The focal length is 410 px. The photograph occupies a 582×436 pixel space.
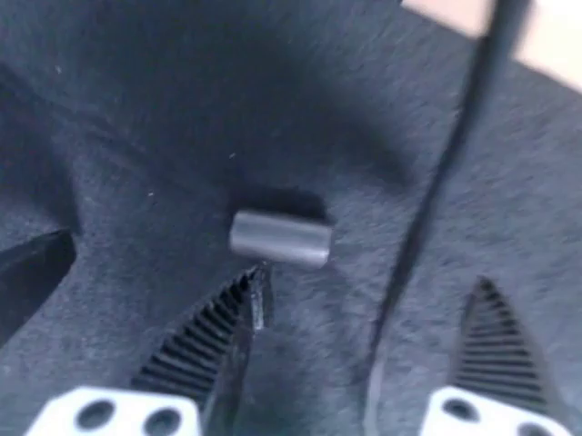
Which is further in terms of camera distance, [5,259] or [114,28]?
[114,28]

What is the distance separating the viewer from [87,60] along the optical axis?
0.547 ft

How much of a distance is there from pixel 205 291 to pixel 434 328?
96 millimetres

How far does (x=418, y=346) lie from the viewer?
169mm

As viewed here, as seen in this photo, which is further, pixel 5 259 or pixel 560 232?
pixel 560 232

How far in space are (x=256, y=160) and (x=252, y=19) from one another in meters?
0.054

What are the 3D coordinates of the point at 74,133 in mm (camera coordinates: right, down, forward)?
(-94, -35, 170)

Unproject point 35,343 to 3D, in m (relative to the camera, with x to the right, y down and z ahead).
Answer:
(-0.118, 0.056, 0.183)

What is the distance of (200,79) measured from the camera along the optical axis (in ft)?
0.541

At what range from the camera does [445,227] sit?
0.536ft

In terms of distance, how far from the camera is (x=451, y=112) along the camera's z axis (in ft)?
0.520

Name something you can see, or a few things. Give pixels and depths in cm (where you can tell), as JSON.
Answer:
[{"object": "thin black cable", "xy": [455, 154]}, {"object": "loose dark grey sleeve", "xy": [279, 239], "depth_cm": 15.5}]

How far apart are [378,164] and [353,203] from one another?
1.8cm

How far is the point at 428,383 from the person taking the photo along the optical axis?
0.171 meters

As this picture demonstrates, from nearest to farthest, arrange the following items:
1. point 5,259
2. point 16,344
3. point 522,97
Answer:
point 5,259
point 522,97
point 16,344

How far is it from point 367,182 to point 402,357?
0.074 meters

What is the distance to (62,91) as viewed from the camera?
0.554ft

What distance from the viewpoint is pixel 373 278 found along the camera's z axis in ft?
0.550
